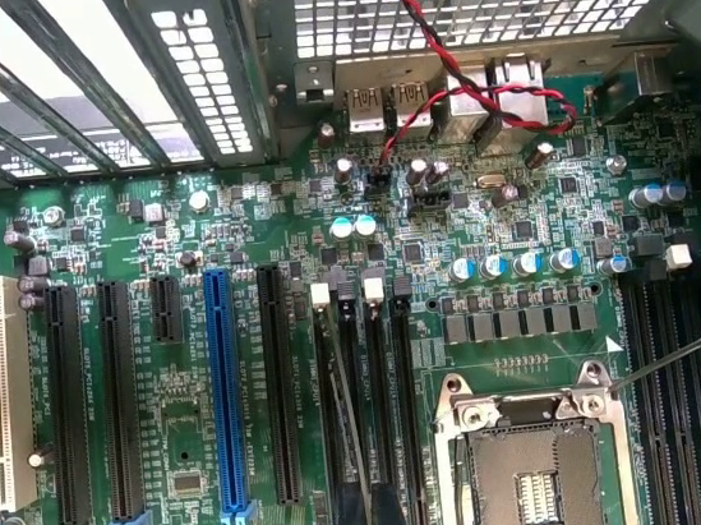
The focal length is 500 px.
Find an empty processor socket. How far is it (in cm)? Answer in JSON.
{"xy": [539, 474], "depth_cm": 19.5}
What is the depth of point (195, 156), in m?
0.192
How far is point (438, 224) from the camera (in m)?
0.203
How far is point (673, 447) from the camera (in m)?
0.196
